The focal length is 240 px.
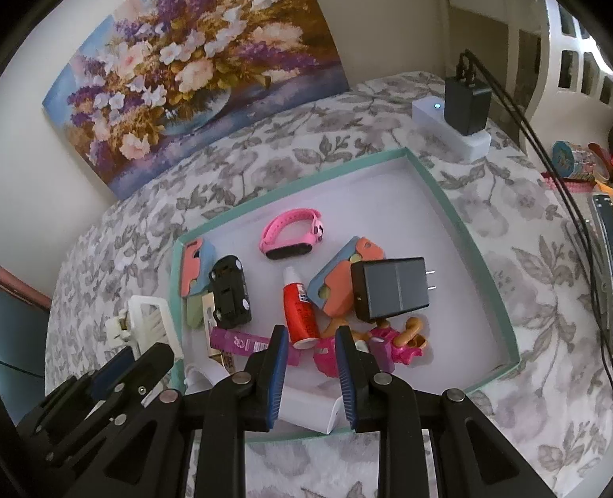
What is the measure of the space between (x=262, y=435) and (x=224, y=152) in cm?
42.3

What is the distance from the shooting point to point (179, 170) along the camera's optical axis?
1.411 ft

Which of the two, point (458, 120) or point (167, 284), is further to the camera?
point (167, 284)

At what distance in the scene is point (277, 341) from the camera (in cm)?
10.3

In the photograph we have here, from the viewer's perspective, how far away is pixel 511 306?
0.502ft

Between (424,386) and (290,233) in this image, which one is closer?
(424,386)

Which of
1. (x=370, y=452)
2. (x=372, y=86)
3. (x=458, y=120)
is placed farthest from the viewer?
(x=372, y=86)

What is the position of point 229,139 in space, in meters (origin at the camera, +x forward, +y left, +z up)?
(0.415, 0.146, 0.210)

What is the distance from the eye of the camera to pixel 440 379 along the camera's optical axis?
0.489 feet

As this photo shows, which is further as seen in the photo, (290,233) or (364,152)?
(364,152)

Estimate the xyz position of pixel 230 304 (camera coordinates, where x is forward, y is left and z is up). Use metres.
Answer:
(0.208, 0.069, -0.049)

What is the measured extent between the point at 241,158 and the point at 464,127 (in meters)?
0.323

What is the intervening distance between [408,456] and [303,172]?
0.302 metres

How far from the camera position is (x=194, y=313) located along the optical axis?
0.235 meters

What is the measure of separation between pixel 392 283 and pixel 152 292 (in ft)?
1.040

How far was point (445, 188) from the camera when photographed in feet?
0.750

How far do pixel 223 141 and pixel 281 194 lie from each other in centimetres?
25.4

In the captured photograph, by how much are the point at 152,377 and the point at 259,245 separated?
0.162 metres

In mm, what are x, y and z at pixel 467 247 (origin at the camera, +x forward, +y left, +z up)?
(175, -138, 4)

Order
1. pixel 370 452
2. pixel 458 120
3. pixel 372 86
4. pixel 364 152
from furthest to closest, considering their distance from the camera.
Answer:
pixel 372 86, pixel 364 152, pixel 458 120, pixel 370 452

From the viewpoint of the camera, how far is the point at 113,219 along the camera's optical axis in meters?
0.476

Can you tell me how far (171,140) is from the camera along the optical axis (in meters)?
0.413

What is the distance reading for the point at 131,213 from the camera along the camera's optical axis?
437 mm
